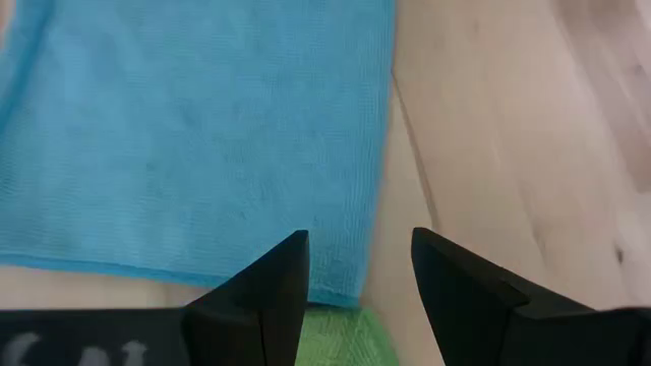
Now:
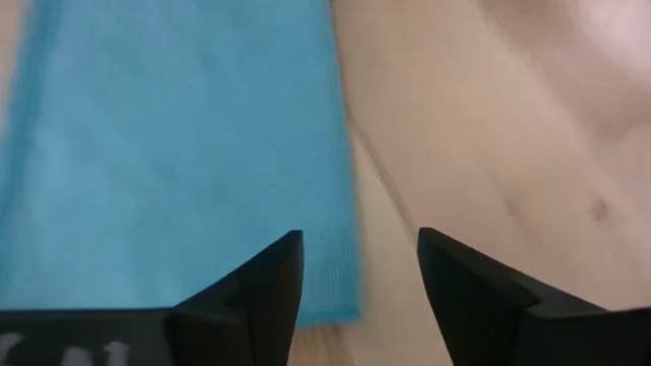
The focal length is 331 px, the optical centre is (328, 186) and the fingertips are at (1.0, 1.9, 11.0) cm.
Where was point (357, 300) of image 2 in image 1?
[359, 291]
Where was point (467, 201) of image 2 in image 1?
[496, 219]
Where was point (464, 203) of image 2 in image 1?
[493, 220]
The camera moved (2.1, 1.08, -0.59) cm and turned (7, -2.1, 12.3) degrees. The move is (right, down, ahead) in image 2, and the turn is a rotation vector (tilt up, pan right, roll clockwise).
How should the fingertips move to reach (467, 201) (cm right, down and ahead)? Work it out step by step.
In image 1: (496, 219)
Lens distortion: small
Without the rotation = (496, 219) rotated by (-7, 2.1, -12.3) degrees = (522, 222)
Disparity in x = 522 − 467 = 55 px
Pixels from centre = 522 − 328 = 194 px
Depth = (focal length × move right − pixels from centre × move ahead) ÷ disparity = (331 × 2.1 − 194 × (-0.59)) ÷ 55 = (695.1 − (-114.46)) ÷ 55 = 809.56 ÷ 55 = 14.7 cm
Right of the camera = (x − centre x) × depth ÷ focal length = (467 − 328) × 14.7 ÷ 331 = 6.2 cm
Down from the camera = (y − centre y) × depth ÷ focal length = (201 − 186) × 14.7 ÷ 331 = 0.7 cm
Offset = (right, down, depth) − fingertips = (6.2, 0.7, 14.7) − (1.0, 1.9, 11.0) = (5.2, -1.2, 3.7) cm
Is that point where the fingertips would close? no
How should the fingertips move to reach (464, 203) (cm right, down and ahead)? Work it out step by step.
In image 1: (493, 220)
Lens distortion: small
Without the rotation = (493, 220) rotated by (-7, 2.1, -12.3) degrees = (519, 223)
Disparity in x = 519 − 464 = 55 px
Pixels from centre = 519 − 328 = 191 px
Depth = (focal length × move right − pixels from centre × move ahead) ÷ disparity = (331 × 2.1 − 191 × (-0.59)) ÷ 55 = (695.1 − (-112.69)) ÷ 55 = 807.79 ÷ 55 = 14.7 cm
Right of the camera = (x − centre x) × depth ÷ focal length = (464 − 328) × 14.7 ÷ 331 = 6.0 cm
Down from the camera = (y − centre y) × depth ÷ focal length = (203 − 186) × 14.7 ÷ 331 = 0.8 cm
Offset = (right, down, depth) − fingertips = (6.0, 0.8, 14.7) − (1.0, 1.9, 11.0) = (5.0, -1.1, 3.7) cm
Is that point where the fingertips would close? no
